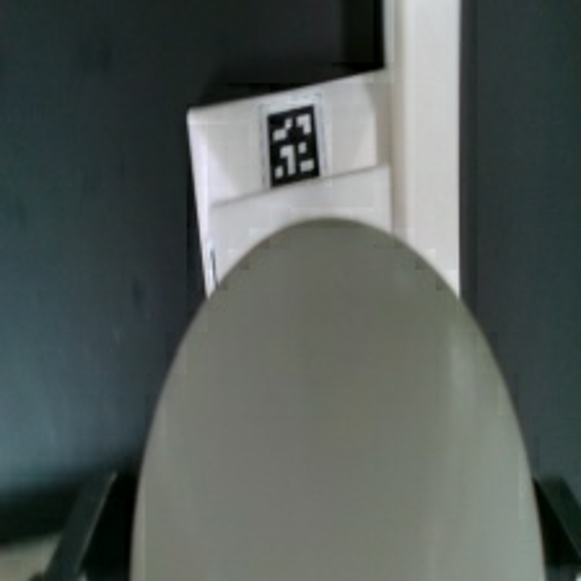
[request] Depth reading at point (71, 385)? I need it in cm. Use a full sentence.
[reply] Point (71, 385) lies at roughly 19.9cm from the camera.
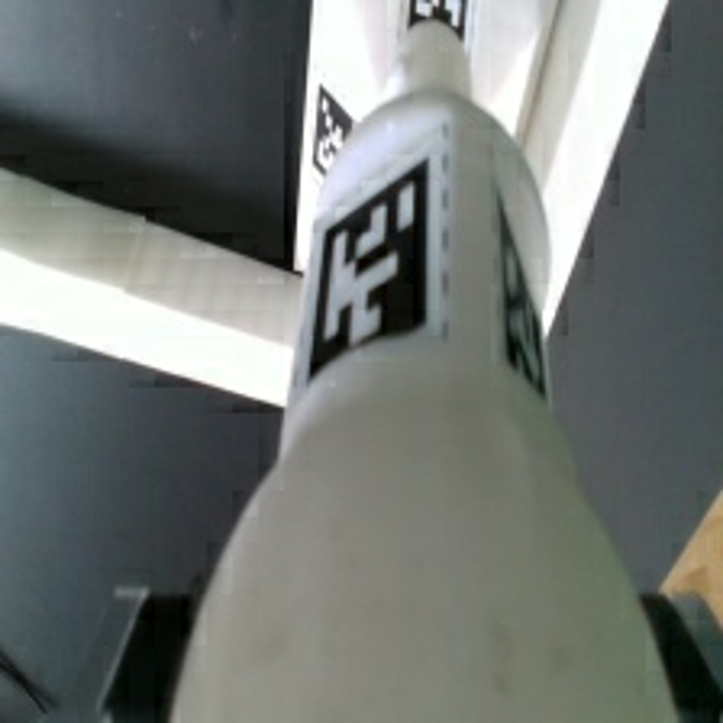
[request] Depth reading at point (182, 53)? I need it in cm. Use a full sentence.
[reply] Point (182, 53) lies at roughly 19.8cm from the camera.
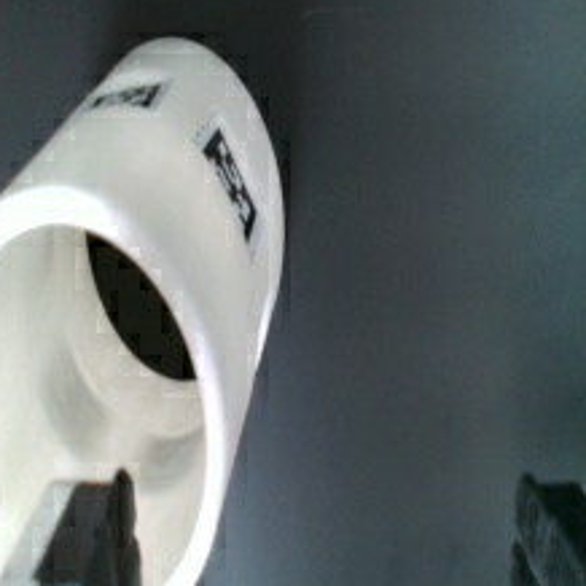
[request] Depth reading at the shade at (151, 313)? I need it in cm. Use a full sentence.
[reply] The shade at (151, 313) lies at roughly 19.1cm from the camera.
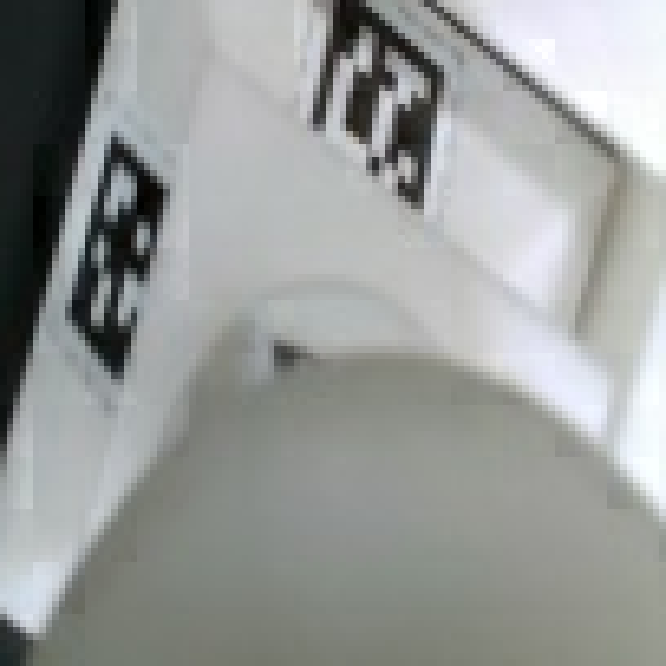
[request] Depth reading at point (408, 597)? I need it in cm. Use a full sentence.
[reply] Point (408, 597) lies at roughly 7.8cm from the camera.
